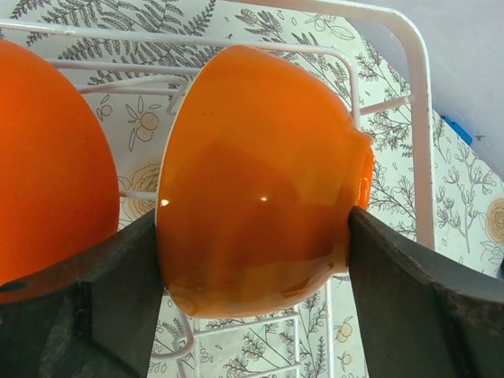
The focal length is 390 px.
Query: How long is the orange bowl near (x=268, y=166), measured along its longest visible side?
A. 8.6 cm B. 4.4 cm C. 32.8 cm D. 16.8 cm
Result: A
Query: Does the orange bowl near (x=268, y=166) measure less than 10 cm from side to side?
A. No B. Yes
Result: B
